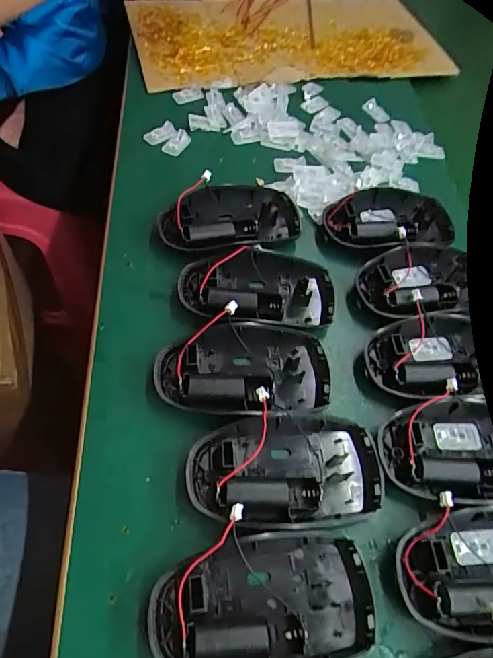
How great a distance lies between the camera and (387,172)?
39.5 centimetres

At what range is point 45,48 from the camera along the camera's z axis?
581 mm

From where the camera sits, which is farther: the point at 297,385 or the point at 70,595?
the point at 297,385

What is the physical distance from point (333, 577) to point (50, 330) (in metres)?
0.83

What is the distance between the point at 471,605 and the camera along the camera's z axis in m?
0.21

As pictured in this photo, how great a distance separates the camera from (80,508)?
0.771 feet

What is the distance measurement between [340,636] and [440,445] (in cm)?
11.9

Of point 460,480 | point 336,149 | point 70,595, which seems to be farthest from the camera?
point 336,149

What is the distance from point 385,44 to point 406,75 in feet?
0.17

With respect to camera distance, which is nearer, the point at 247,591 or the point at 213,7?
the point at 247,591

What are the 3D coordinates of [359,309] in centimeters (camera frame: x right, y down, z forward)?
(8.1, -1.4, 32.0)

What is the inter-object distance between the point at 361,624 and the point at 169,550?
3.92 inches

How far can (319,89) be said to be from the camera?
451 mm

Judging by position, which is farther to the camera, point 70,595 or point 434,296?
point 434,296

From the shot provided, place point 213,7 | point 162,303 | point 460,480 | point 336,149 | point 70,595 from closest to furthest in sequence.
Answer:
point 70,595 < point 460,480 < point 162,303 < point 336,149 < point 213,7

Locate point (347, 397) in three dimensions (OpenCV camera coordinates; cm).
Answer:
(6.3, 4.3, 28.1)

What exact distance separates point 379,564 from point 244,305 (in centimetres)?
16.6

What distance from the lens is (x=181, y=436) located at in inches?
10.20

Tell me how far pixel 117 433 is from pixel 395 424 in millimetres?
165

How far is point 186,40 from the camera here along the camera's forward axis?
0.47 metres

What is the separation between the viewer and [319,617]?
0.22 metres

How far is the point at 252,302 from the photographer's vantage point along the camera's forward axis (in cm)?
29.2

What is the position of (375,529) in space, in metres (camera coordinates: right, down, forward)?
(0.070, 0.108, 0.243)
